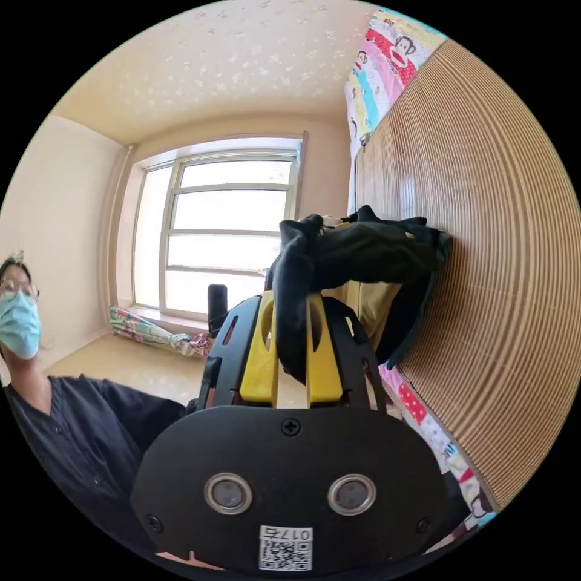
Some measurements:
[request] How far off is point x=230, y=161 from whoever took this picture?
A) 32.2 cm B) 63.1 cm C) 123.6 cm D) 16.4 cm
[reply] C
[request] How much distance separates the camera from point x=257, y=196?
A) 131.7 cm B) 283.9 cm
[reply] A
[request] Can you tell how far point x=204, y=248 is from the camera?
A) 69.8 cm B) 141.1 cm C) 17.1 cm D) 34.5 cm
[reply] B
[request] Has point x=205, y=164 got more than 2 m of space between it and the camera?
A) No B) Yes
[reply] A
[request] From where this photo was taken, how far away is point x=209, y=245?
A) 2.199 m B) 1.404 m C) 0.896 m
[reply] B
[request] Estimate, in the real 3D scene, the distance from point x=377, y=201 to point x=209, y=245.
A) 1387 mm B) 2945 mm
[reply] A
